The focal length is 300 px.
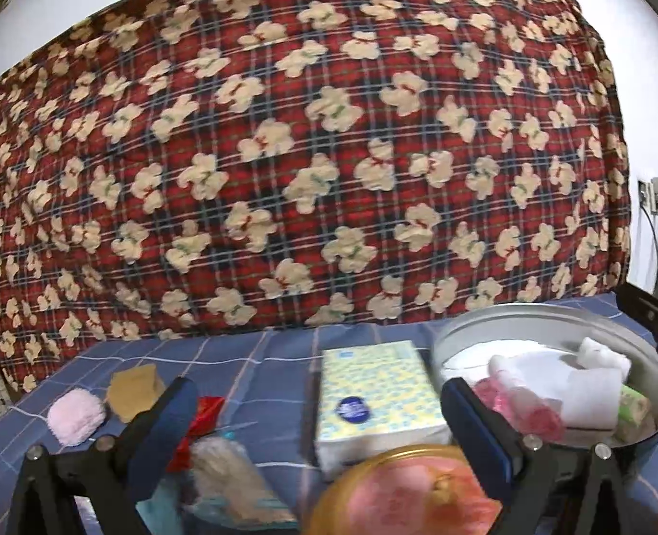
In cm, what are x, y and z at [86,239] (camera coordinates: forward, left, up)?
(38.5, 42.5, 6.3)

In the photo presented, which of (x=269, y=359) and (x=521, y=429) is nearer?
(x=521, y=429)

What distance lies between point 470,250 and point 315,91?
34.7 cm

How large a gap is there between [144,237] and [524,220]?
650 millimetres

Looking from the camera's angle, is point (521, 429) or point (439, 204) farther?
point (439, 204)

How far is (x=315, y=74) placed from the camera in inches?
14.33

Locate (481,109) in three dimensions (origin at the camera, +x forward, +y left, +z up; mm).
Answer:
(395, -256, 272)

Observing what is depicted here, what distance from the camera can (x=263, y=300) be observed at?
0.439 metres

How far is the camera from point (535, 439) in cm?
5.9

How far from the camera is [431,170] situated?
409mm

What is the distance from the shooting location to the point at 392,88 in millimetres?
370

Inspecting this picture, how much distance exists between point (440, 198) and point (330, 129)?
7.61 inches

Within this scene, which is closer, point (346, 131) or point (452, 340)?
point (452, 340)

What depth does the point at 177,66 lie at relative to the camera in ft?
1.186

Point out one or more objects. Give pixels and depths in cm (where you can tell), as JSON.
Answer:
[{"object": "blue checked cover", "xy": [255, 366], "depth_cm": 35.2}, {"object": "tan sponge", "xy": [133, 392], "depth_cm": 23.2}, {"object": "red bow", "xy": [205, 418], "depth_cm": 20.6}, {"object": "metal basin", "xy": [509, 318], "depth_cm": 31.8}, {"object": "pink puff", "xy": [76, 416]}, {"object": "tissue pack", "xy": [377, 400], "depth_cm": 19.3}]

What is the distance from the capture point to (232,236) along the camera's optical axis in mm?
409

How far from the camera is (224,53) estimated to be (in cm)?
36.5

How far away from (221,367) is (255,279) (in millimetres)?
139
